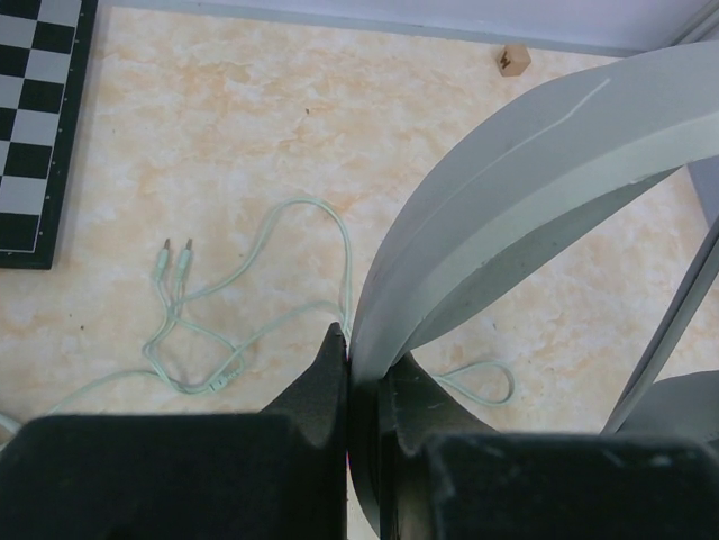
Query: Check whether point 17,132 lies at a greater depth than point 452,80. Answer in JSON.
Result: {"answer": false}
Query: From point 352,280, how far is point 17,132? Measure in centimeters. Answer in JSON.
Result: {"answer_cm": 35.1}
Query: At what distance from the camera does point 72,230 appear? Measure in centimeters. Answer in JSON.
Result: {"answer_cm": 46.5}
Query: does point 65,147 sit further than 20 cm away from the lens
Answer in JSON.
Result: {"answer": true}
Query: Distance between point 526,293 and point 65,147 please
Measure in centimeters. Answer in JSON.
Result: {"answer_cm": 51.0}
